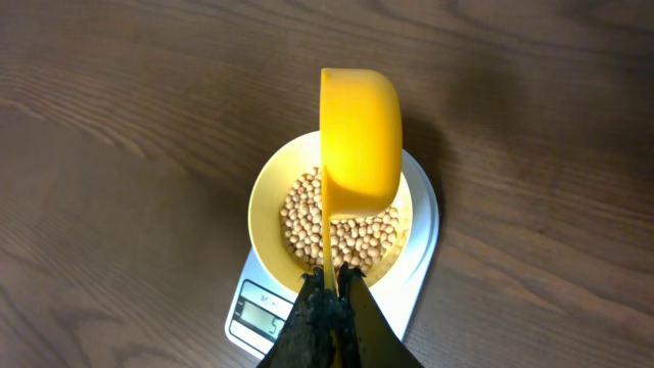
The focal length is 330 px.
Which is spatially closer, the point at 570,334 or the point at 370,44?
the point at 570,334

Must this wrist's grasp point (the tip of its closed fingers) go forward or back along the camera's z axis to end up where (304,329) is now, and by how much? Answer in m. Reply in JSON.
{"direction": "back", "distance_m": 0.025}

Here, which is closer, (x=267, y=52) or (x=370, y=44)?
(x=370, y=44)

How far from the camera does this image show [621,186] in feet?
0.805

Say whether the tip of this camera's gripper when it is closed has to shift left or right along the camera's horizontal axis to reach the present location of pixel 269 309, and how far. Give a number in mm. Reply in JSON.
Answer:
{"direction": "left", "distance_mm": 48}

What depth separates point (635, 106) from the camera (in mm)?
253

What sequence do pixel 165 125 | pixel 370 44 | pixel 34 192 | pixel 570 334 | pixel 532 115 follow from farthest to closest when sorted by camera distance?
pixel 34 192 > pixel 165 125 > pixel 370 44 > pixel 532 115 > pixel 570 334

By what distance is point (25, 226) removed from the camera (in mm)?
454

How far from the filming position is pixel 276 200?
267 mm

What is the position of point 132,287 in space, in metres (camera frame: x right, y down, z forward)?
(-0.218, 0.120, 0.374)

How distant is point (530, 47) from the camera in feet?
0.937

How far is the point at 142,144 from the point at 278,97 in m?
0.190

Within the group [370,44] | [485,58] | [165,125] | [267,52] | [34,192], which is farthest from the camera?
[34,192]

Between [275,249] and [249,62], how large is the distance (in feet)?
0.771

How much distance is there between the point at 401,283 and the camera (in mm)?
253

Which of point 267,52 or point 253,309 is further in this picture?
point 267,52

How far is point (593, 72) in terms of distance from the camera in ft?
0.875

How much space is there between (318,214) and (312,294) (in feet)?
0.582

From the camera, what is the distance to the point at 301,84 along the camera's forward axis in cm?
35.4

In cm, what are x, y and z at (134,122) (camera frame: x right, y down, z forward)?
(-24.4, -7.7, 42.5)

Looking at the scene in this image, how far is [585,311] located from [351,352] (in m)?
0.263

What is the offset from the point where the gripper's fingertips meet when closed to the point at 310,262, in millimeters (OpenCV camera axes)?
(-10, 27, 162)

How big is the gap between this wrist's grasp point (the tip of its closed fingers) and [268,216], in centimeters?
17.1

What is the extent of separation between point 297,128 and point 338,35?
0.109 m

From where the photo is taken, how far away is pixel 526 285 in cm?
25.2

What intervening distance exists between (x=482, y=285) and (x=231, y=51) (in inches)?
14.24

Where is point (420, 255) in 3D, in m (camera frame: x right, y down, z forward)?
(0.073, 0.055, 0.249)
